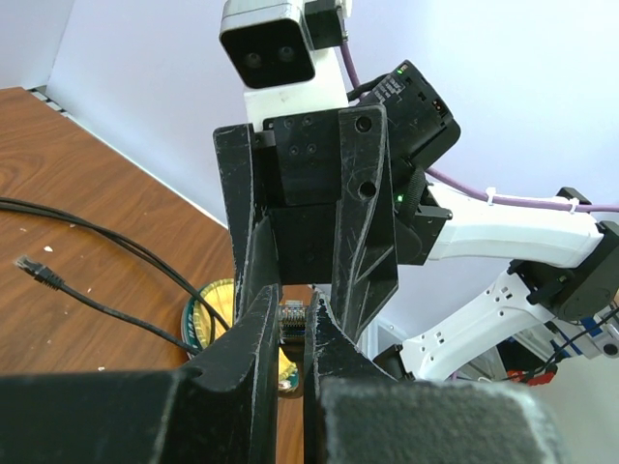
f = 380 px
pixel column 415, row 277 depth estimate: 82.9cm
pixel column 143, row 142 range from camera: 76.1cm
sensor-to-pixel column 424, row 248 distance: 33.0cm
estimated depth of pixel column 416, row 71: 25.3cm
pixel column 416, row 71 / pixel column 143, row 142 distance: 66.2cm
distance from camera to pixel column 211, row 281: 62.6cm
